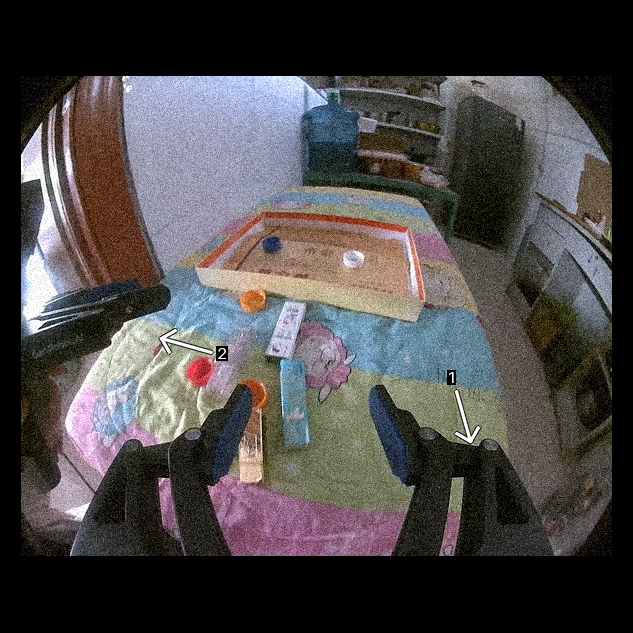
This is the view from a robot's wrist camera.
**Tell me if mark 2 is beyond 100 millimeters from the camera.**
yes

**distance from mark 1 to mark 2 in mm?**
about 349 millimeters

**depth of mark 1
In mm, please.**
about 150 millimeters

